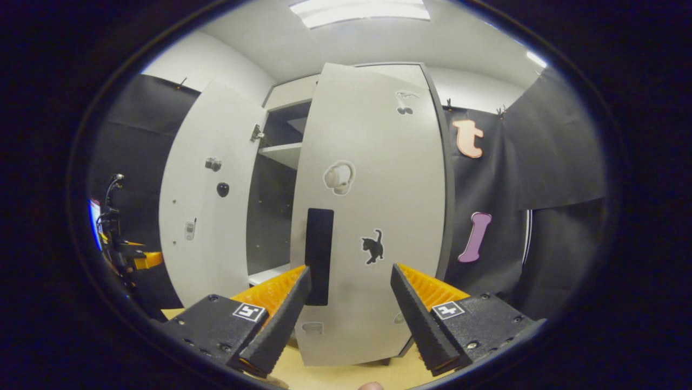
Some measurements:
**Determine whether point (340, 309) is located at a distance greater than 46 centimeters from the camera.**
no

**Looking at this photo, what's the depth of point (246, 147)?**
~37.2 centimeters

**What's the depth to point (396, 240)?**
~28.1 centimeters

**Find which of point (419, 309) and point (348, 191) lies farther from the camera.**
point (348, 191)

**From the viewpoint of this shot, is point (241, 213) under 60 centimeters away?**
yes

